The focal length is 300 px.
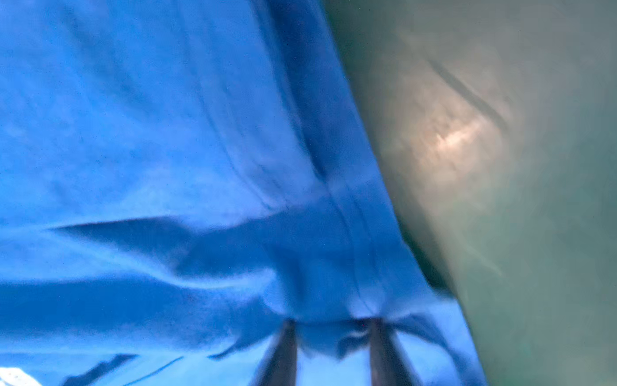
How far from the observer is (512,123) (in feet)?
0.26

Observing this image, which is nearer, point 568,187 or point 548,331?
point 568,187

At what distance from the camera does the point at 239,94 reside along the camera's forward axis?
2.80 inches

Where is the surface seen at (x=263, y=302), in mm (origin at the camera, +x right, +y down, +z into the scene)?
(-15, 35, 109)

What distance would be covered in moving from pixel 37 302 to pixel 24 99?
0.07 m

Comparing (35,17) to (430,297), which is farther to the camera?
(430,297)

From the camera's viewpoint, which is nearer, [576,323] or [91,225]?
[91,225]

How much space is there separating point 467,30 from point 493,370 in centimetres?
14.2

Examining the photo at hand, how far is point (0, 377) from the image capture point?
0.15m

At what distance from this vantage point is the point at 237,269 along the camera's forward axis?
9.9 cm

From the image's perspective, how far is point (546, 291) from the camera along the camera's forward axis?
4.39 inches

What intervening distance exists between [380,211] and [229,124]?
0.05 m

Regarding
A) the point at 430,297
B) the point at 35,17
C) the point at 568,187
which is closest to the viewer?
the point at 35,17

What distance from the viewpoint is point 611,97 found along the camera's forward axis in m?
0.07

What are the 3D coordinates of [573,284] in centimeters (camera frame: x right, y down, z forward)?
(10.0, 3.2, 10.8)

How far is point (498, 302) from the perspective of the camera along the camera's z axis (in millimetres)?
116

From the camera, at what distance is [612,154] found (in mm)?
81

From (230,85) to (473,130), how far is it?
0.07 meters

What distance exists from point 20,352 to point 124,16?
0.13 m

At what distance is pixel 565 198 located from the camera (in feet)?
0.30

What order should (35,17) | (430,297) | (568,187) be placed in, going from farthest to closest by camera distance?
1. (430,297)
2. (568,187)
3. (35,17)

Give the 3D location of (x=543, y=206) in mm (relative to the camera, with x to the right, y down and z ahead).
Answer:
(77, 4, 93)

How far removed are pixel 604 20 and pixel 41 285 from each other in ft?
0.60
